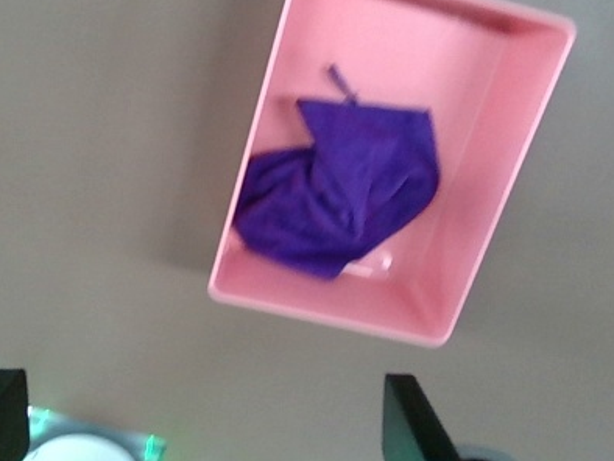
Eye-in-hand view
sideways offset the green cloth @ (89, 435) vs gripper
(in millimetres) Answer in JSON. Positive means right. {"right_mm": null}
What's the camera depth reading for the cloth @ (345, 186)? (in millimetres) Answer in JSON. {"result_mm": 572}
